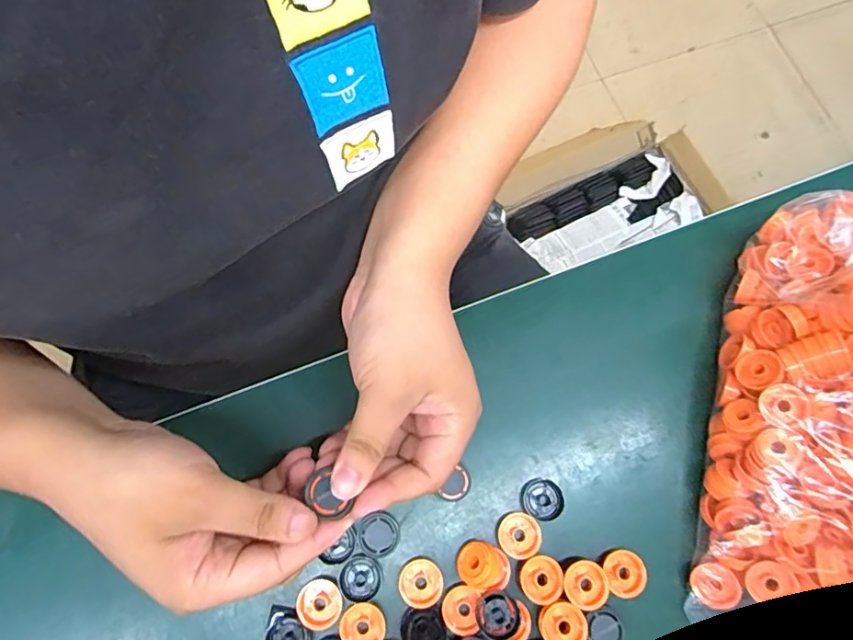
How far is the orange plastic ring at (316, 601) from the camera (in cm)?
31.2
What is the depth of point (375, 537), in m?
0.32
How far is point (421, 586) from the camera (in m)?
0.32
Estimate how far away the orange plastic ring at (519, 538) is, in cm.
32.6
